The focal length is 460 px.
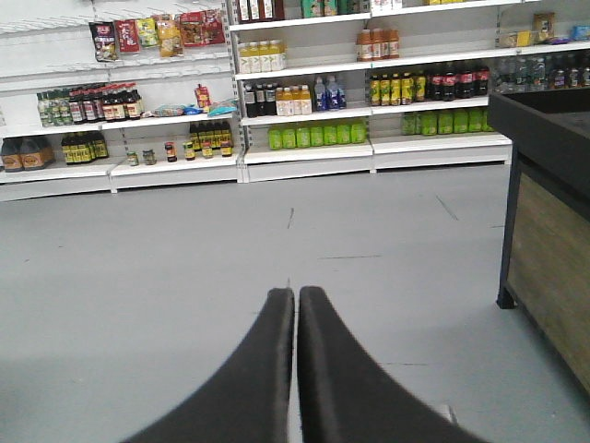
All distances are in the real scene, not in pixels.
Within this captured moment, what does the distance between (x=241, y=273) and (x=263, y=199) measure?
0.898m

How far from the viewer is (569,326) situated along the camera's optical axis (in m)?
1.182

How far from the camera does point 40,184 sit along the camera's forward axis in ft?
10.636

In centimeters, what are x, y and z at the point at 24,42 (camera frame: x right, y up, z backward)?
(-188.6, 117.1, -325.0)

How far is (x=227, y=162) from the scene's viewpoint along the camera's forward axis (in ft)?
10.349

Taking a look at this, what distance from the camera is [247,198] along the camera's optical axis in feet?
9.473

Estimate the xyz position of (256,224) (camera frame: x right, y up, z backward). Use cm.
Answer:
(-19.4, -9.0, -250.1)

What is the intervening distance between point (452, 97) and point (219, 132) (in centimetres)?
162.2

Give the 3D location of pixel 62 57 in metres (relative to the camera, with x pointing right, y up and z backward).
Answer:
(-1.639, 1.078, -3.291)

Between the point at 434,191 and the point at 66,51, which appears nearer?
the point at 434,191

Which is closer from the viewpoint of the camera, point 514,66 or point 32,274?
point 32,274

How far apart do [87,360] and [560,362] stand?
1.459 meters

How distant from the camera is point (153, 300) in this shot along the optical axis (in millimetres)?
1880

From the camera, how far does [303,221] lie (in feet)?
8.106

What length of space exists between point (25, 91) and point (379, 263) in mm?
2956

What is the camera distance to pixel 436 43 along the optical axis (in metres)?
3.170

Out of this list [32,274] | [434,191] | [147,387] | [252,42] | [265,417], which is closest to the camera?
[265,417]

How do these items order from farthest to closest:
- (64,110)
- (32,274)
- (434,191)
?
(64,110)
(434,191)
(32,274)

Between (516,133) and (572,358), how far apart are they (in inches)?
23.82

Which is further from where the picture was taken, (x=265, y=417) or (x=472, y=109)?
(x=472, y=109)

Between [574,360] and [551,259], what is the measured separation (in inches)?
10.30

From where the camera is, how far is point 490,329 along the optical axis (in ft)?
5.040

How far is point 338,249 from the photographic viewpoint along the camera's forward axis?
7.044ft
